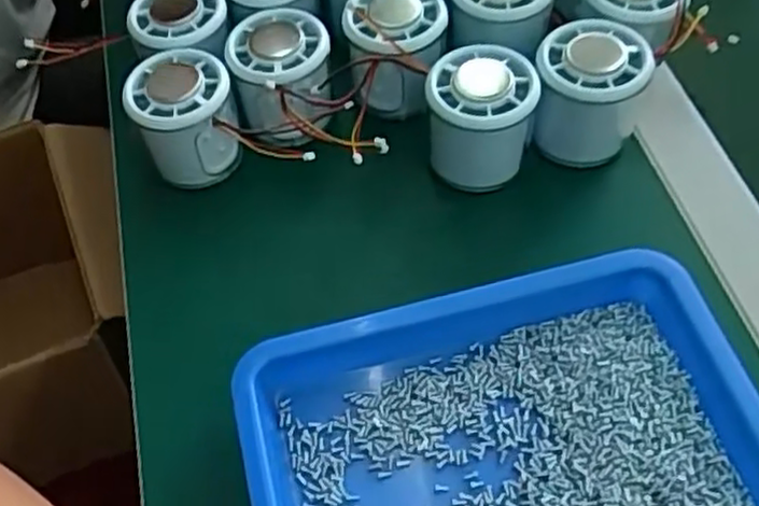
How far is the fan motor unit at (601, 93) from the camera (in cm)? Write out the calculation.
Endpoints: (594, 19), (594, 166)
True size ~ 8.1 cm
Size in pixels = 166 - 19 = 147 px
Focal length ~ 790 px
Distance from the camera = focal length * true size / size in pixels = 790 * 8.1 / 147 = 43.5 cm
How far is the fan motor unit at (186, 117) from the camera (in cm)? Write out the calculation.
Endpoints: (184, 48), (184, 189)
True size ~ 7.9 cm
Size in pixels = 189 - 48 = 141 px
Distance from the camera = focal length * true size / size in pixels = 790 * 7.9 / 141 = 44.3 cm
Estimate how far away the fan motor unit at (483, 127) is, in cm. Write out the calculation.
Endpoints: (482, 44), (482, 192)
True size ~ 7.9 cm
Size in pixels = 192 - 44 = 148 px
Distance from the camera = focal length * true size / size in pixels = 790 * 7.9 / 148 = 42.2 cm
